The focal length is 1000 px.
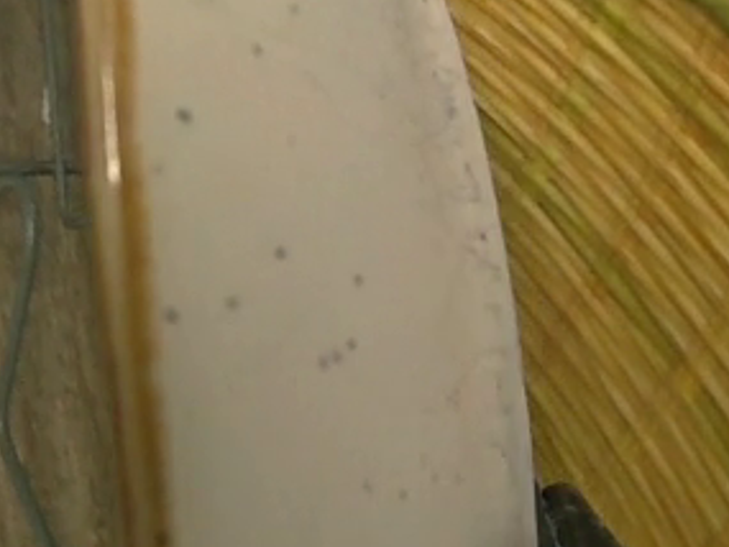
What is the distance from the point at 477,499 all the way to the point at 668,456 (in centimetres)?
12.9

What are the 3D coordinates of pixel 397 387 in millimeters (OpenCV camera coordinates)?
(2, 8, 70)

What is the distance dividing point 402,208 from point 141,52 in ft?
0.079

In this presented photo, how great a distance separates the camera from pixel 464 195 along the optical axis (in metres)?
0.083

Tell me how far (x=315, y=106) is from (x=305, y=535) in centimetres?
2.7

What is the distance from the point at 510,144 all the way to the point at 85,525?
0.451 feet

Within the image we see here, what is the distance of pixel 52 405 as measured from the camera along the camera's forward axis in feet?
0.819

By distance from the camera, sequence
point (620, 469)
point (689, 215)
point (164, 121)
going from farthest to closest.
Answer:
point (620, 469) → point (689, 215) → point (164, 121)

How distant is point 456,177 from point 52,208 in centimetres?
19.4

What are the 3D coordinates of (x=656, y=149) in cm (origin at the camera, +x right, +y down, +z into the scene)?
(5.4, -2.3, 18.0)

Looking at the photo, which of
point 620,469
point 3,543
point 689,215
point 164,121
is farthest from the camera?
point 3,543

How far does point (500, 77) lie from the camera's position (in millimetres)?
207

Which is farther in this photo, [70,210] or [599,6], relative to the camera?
[70,210]

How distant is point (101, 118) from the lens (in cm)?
5.5

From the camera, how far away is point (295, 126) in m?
0.064

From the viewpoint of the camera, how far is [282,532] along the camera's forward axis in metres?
0.061

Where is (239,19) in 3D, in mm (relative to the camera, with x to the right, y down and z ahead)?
(-8, -16, 61)

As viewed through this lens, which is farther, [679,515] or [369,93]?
[679,515]

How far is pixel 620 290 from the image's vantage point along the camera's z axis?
198 mm

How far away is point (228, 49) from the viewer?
60mm

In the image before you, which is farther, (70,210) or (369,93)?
(70,210)

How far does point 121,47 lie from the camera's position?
55mm

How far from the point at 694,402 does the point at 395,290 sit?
0.131 meters
